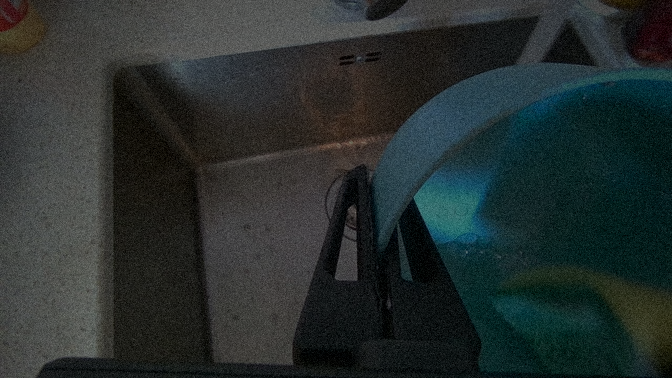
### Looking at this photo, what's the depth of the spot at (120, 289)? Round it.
10 in.

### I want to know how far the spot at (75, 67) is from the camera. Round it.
13 in.

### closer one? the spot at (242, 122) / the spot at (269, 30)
The spot at (269, 30).

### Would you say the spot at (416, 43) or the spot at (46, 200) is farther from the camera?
The spot at (416, 43).

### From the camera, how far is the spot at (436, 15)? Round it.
14 in.

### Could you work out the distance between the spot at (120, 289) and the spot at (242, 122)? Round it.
10 in.

